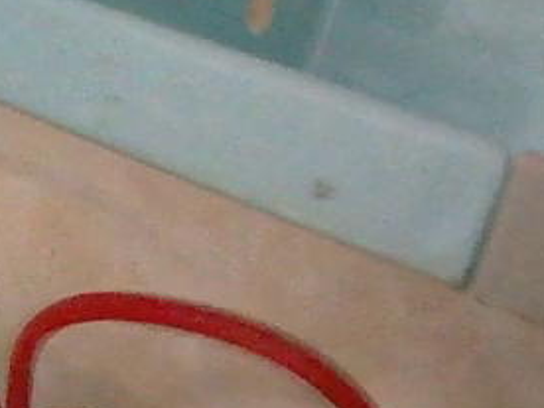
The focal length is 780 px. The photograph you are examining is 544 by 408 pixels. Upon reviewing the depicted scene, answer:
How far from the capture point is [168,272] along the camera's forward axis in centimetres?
15.8

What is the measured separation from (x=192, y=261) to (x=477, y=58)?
0.067m

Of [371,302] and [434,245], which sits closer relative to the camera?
[434,245]

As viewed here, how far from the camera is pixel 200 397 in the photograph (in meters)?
0.151

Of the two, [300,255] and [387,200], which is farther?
[300,255]

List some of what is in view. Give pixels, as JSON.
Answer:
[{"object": "red cable", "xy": [223, 332]}]

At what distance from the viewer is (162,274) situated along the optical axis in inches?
6.22

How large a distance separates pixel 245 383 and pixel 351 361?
0.069 feet

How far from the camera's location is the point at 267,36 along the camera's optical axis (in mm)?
134

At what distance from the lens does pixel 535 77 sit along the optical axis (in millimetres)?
132

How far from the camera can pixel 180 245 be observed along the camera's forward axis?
0.517 ft

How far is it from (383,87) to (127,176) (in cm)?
5.6

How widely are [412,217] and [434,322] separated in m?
0.086

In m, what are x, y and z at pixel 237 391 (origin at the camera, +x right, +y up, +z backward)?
(-0.006, -0.035, -0.148)

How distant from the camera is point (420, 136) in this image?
55 mm

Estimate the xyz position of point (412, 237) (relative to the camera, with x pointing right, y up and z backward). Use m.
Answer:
(0.010, -0.002, -0.055)

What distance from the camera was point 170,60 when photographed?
0.210 feet
